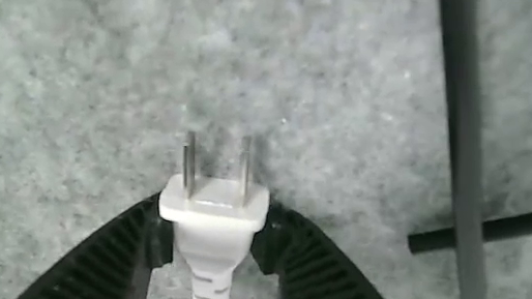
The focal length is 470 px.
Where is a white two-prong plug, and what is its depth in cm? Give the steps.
Location: (217, 214)
Edges: (159, 199), (252, 238)
Apparent span = √((252 − 159)² + (238 − 199)²) = 101 px
Actual span ≈ 2.3 cm
Depth = focal length × actual span / apparent span = 470 × 2.3 / 101 = 10.7 cm
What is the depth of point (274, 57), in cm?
9.5
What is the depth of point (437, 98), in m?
0.094
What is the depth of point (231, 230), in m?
0.106
